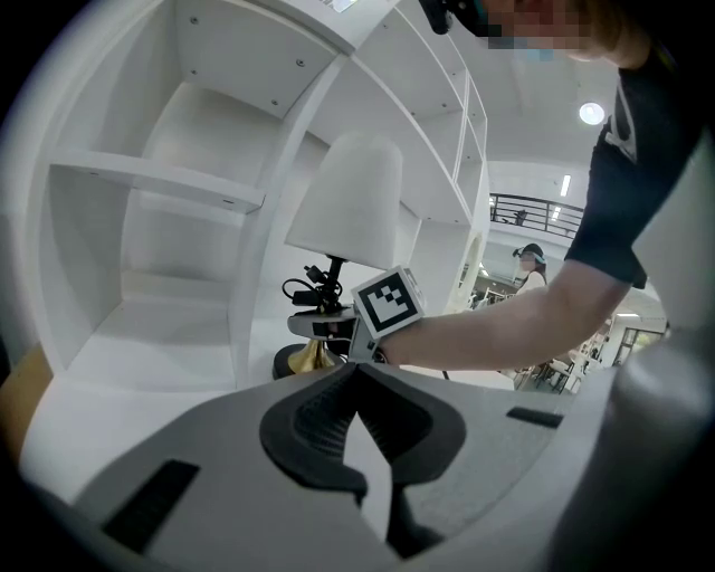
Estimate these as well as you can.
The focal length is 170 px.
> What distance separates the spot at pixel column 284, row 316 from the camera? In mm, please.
Close to 455 mm.
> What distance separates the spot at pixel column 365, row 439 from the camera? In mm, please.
Close to 188 mm.
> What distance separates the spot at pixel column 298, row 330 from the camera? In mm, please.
Close to 231 mm.
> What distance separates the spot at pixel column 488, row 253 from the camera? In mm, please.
Close to 4010 mm.
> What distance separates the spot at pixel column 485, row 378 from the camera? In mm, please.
Close to 442 mm.
